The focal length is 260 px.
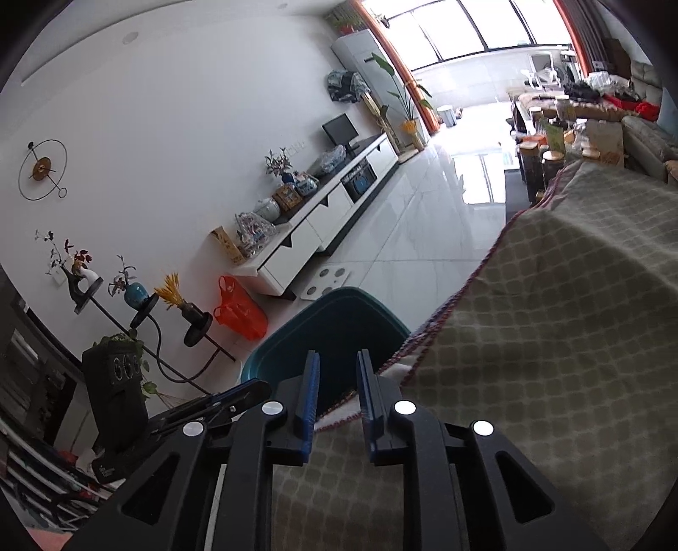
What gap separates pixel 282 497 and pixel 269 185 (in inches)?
78.30

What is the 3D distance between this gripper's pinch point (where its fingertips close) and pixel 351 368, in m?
0.290

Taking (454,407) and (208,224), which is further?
(208,224)

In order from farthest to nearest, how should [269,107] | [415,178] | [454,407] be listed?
1. [415,178]
2. [269,107]
3. [454,407]

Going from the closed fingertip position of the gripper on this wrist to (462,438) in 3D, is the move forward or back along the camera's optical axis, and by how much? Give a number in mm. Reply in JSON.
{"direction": "back", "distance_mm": 63}

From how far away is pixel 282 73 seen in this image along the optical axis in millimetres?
1764

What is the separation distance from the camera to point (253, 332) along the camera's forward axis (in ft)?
4.895

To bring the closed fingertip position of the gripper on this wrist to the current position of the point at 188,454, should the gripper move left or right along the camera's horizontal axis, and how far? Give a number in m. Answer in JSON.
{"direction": "left", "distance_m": 0.041}

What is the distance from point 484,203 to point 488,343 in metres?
1.642

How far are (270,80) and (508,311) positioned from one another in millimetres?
2538

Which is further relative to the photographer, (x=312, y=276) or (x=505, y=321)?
(x=312, y=276)

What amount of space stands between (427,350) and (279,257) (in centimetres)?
145.8

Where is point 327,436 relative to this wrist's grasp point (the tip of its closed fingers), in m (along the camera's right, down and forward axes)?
(-0.005, 0.052, 0.013)

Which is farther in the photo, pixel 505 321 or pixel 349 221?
pixel 349 221

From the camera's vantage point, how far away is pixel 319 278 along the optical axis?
5.595 feet

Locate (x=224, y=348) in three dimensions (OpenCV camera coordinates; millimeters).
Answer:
(-703, 359, 1530)

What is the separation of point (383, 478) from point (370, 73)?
3297mm

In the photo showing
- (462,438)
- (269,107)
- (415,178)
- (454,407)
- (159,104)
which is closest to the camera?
(462,438)

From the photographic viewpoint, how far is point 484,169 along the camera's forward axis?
1.660 meters

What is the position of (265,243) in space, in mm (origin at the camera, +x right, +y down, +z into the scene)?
(-440, -309, 1600)

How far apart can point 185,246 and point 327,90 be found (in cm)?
216.3

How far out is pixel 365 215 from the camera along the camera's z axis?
80.10 inches

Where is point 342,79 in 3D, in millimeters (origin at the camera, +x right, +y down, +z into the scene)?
(85, -2293, 2115)

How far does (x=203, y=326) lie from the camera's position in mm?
1273

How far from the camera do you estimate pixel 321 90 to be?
83.03 inches

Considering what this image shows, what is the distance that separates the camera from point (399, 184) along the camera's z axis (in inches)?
85.52

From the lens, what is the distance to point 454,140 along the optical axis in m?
2.372
